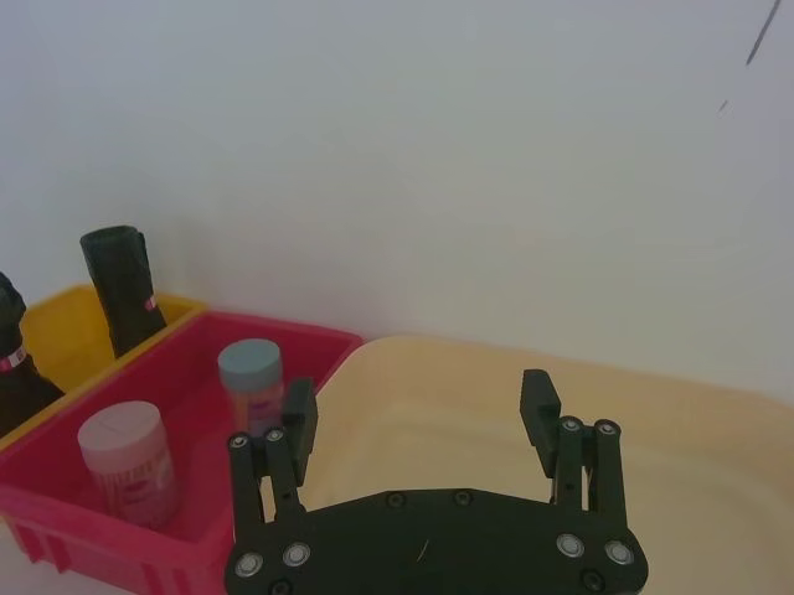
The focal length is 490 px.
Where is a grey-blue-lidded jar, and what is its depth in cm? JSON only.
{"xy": [249, 365], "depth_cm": 38.1}
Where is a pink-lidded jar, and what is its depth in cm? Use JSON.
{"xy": [122, 440], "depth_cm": 30.7}
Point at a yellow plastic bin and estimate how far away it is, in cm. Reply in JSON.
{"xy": [65, 329], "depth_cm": 52.3}
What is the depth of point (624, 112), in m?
0.322
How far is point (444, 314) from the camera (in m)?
0.430
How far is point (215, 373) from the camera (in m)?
0.497
